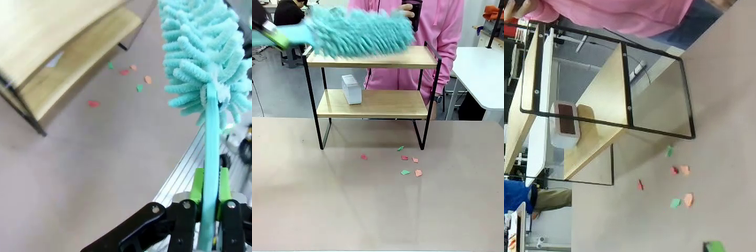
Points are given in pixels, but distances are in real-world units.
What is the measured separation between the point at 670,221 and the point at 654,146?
0.643ft

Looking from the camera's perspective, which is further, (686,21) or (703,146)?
(686,21)

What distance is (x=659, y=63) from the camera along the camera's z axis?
2.284 metres

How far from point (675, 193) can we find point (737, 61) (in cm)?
30.3

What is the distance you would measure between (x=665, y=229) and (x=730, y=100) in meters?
0.313

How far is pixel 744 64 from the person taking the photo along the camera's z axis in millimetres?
564

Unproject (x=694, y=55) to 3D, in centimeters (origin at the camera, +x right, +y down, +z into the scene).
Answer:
(14.6, -15.7, 70.0)

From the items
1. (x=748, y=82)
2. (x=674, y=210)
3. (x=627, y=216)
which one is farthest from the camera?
(x=627, y=216)

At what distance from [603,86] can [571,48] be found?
2755 mm

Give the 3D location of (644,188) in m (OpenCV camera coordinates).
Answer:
(0.038, 0.155, 0.799)

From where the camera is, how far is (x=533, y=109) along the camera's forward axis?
1.685 feet

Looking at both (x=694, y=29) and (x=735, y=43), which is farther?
(x=694, y=29)

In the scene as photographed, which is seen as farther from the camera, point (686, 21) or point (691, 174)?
point (686, 21)

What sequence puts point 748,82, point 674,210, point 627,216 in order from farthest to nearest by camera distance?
1. point 627,216
2. point 674,210
3. point 748,82

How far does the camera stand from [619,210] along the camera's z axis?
34.95 inches

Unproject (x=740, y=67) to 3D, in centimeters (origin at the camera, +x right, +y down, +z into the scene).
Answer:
(20.6, -11.0, 57.2)

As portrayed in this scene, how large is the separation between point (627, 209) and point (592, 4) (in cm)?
53.5

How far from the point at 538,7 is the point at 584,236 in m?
0.765

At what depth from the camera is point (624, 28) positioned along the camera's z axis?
2.778ft

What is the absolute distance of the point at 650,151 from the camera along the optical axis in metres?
0.802

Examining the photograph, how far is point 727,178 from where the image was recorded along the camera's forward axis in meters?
0.556

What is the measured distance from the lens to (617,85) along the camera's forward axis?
25.56 inches

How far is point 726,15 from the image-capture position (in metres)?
0.620
